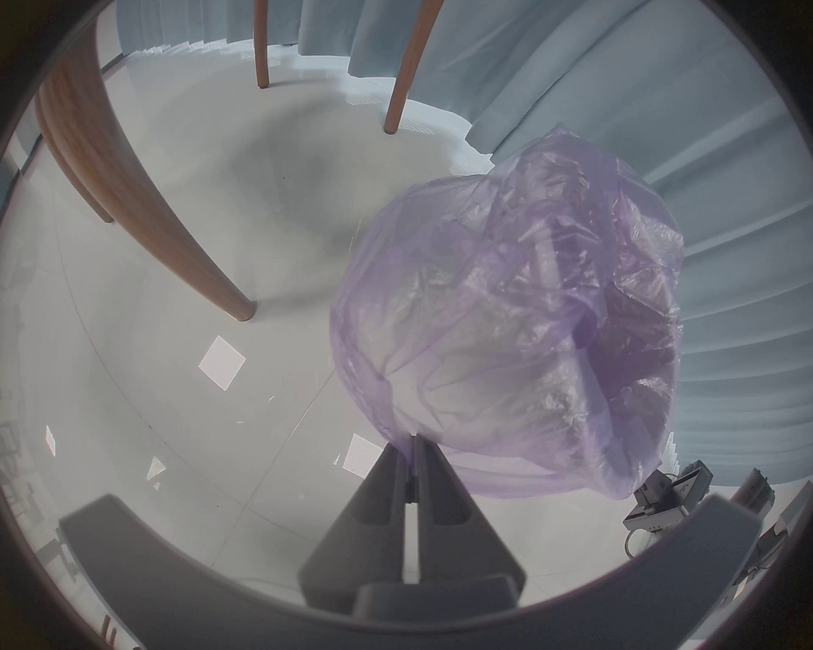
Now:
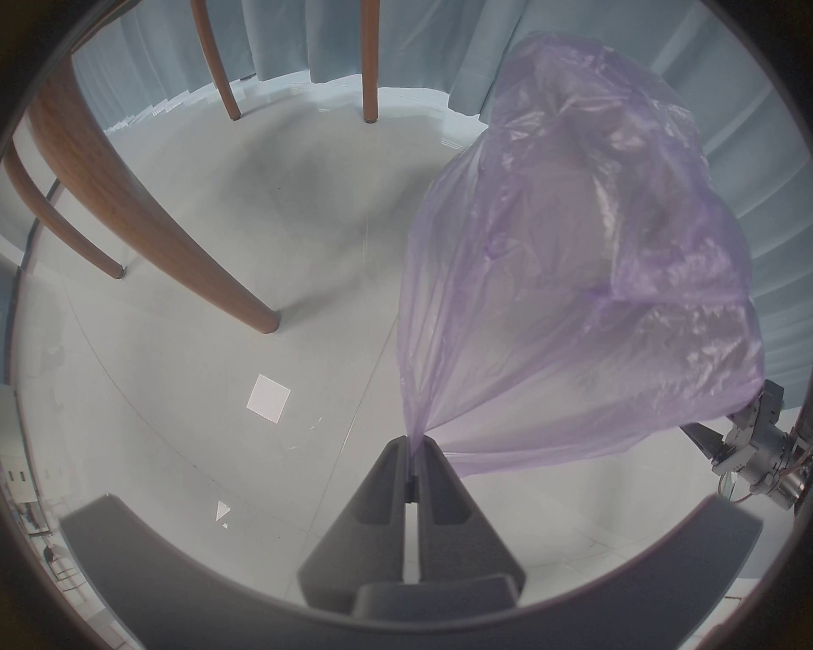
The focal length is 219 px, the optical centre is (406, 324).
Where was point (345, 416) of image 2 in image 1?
[297, 408]
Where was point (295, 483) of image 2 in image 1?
[241, 459]
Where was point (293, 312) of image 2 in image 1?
[269, 306]
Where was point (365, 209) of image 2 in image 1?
[358, 222]
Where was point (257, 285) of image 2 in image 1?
[241, 270]
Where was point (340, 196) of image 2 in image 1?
[338, 202]
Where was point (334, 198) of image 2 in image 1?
[333, 203]
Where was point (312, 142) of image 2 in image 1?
[327, 137]
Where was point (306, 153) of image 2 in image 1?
[319, 147]
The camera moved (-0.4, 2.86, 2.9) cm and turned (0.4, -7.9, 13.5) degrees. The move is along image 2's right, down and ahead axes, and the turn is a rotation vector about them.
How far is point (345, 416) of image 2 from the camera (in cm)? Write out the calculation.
In image 1: (297, 408)
Lens distortion: too large to triangulate
Estimated depth ≈ 22.6 cm
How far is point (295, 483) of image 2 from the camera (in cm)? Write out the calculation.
In image 1: (241, 459)
Lens distortion: too large to triangulate
Estimated depth ≈ 20.0 cm
